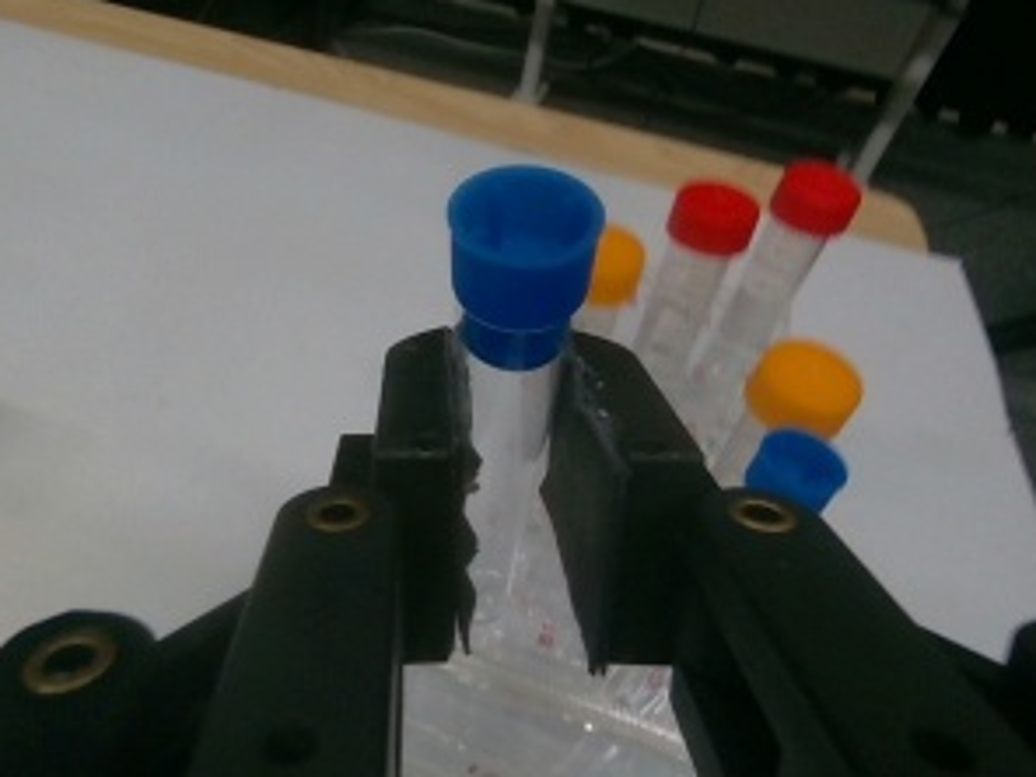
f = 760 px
What's the actual width across the blue cap? Measure in m.
around 0.013 m
Quick one: depth of the blue cap? Measure in m.
around 0.067 m
